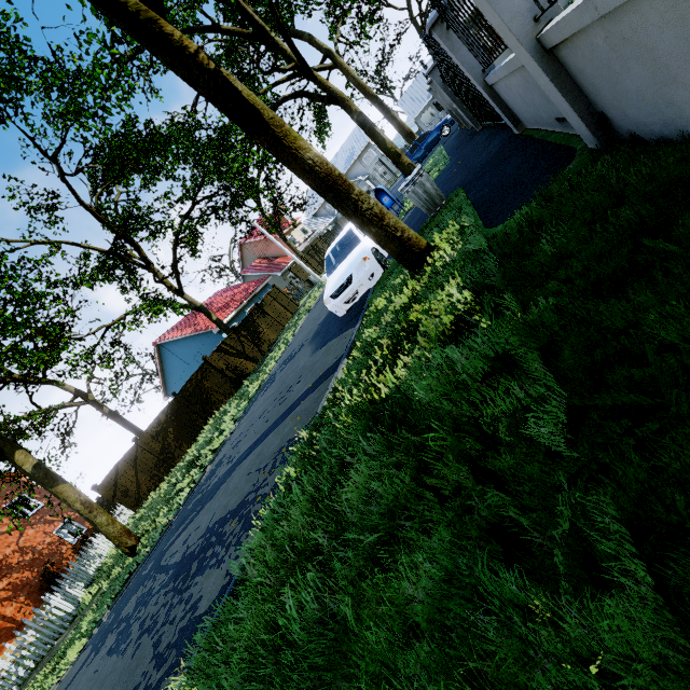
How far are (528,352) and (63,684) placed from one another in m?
10.7

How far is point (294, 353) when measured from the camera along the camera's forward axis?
12.1 meters

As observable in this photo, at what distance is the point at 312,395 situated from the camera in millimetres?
6355

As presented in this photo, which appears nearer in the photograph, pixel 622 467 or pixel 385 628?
pixel 622 467

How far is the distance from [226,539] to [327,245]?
3605 centimetres

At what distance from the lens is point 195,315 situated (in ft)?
101

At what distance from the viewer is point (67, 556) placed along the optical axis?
19672mm

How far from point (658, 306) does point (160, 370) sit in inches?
1313

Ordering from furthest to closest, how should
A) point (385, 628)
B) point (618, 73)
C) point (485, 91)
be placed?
point (485, 91), point (618, 73), point (385, 628)

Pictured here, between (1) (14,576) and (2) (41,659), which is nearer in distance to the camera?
(2) (41,659)

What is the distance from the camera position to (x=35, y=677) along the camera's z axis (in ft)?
30.8

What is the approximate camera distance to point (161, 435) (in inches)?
710

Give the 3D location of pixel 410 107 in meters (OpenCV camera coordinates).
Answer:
(9.16, -33.40, 48.47)

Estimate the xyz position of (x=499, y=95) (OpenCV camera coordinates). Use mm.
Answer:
(2736, -4414, 6102)

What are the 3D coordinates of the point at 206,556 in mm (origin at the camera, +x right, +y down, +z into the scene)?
(-2008, 3070, 5000)

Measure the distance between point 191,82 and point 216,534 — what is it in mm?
6308

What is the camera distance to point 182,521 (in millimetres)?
8141

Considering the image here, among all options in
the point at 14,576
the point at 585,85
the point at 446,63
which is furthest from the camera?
the point at 14,576

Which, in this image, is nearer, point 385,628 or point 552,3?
point 385,628

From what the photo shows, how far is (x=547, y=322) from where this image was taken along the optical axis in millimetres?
2213

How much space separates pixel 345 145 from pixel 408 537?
62.8m

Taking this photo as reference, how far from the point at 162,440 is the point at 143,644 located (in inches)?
593

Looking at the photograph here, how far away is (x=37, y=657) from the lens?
1052cm
